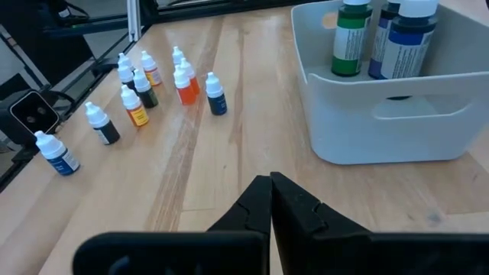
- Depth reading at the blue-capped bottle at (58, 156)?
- about 0.227 metres
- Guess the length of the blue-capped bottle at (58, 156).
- about 0.048 metres
